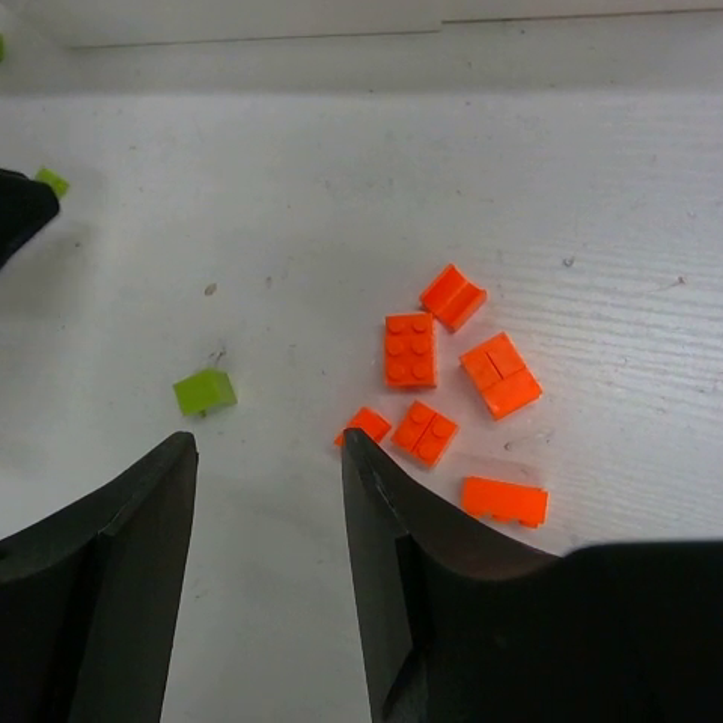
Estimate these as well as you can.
**Splitting the image with a vertical line between the lime green brick at pixel x=207, y=390 and the small orange lego at pixel x=452, y=297, is the lime green brick at pixel x=207, y=390 in the right or left part?**
left

**To line up the gripper with the small smooth orange brick at pixel x=408, y=345, which way, left or right, should the small smooth orange brick at pixel x=408, y=345 be moved in the camera's view?**
left

